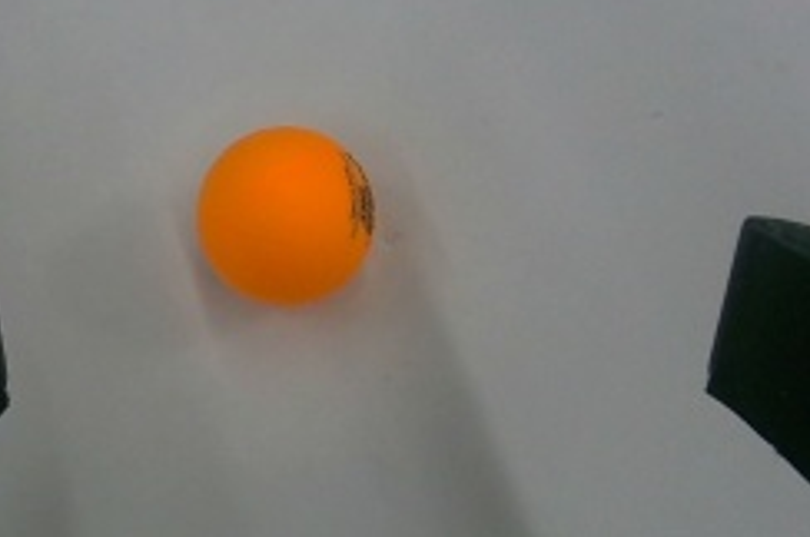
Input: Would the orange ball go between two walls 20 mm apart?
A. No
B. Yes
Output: A
